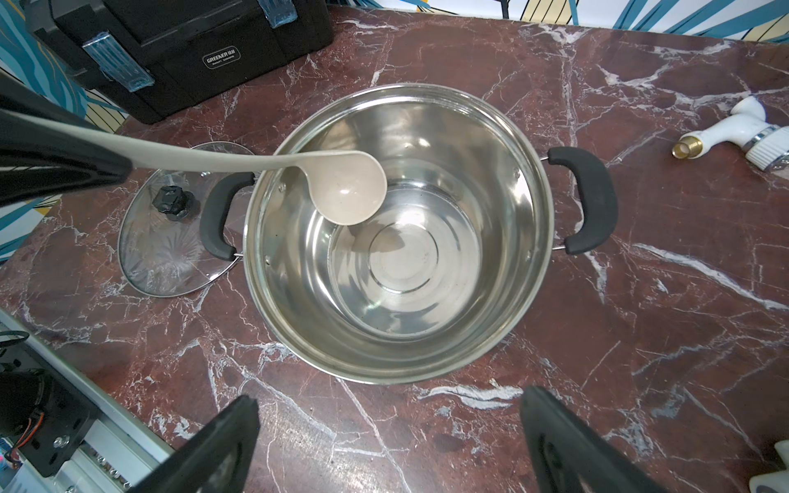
1. How far in front of the end effector tip, along its axis, is the spoon? Reply in plain English.
Around 0.23 m to go.
2. For the hand to aim right at the spoon, up or down according to its camera? Reply in plain English.
Up, in its own frame.
3. Quick check: fingertips to the pot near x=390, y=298, along the approach axis, how far? Reply in plain English.
Estimated 0.20 m.
4. Camera view: the spoon left or right of the gripper? Reply in plain English.
Left!
